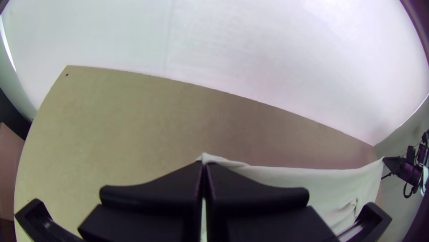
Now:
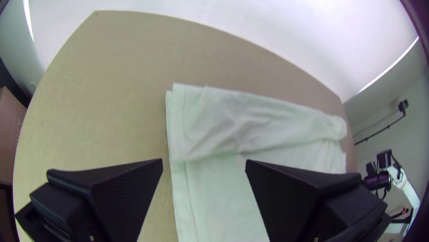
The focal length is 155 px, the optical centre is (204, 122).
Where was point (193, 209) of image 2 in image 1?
out of view
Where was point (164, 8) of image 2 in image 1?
[170, 64]
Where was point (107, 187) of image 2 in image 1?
on the gripper
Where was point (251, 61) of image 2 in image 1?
[306, 162]
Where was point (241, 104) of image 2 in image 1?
out of view
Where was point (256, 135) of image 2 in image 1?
out of view
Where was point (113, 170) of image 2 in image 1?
on the gripper
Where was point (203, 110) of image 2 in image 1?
out of view
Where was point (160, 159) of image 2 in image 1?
on the gripper
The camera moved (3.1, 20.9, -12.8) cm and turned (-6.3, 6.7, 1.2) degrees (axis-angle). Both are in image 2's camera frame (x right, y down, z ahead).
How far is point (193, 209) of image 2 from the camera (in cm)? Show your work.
Match in image 1: out of view, so can't triangulate
Depth by eye: about 19.5 cm
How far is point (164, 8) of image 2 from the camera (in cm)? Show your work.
Match in image 1: (170, 64)
Lens distortion: too large to triangulate
Depth by eye: about 34.6 cm
